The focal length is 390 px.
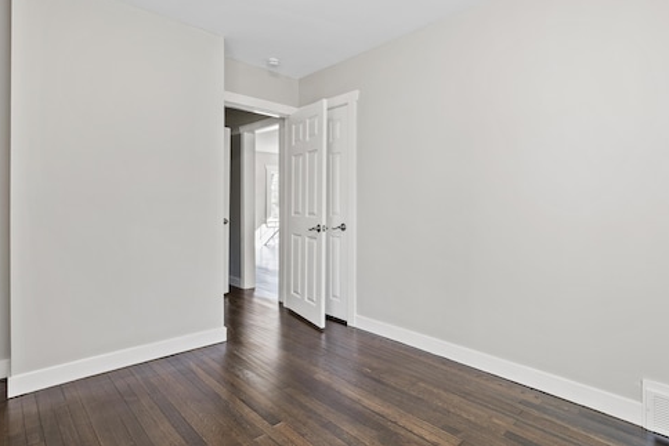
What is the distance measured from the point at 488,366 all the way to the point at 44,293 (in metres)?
2.90

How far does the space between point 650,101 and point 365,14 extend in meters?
1.89

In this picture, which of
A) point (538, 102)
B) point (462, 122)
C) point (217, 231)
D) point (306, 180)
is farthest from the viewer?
point (306, 180)

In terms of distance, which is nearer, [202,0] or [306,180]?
[202,0]

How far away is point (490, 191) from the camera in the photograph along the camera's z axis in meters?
2.63

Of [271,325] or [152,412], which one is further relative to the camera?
[271,325]

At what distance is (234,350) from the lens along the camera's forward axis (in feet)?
10.2

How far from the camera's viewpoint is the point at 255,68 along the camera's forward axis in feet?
12.9

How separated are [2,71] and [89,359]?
196 centimetres

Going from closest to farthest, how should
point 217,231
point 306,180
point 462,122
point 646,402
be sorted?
point 646,402
point 462,122
point 217,231
point 306,180

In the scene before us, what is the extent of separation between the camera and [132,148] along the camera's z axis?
289cm

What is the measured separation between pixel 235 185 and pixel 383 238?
2.94 metres

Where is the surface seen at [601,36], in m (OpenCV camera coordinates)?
(1.48, -1.03, 2.11)

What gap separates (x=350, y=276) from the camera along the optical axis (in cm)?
367

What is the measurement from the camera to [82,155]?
270 centimetres

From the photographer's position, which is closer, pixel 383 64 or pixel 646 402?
pixel 646 402

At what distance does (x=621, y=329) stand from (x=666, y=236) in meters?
0.54

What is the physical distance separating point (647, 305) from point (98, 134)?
11.3 feet

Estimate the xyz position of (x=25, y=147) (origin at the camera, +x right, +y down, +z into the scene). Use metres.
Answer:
(-1.85, -0.45, 2.50)

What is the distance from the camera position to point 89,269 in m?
2.72

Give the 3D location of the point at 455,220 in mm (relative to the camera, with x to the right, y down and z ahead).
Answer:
(894, -18, 2840)

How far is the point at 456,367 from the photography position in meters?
2.69

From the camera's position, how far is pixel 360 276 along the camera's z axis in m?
3.61
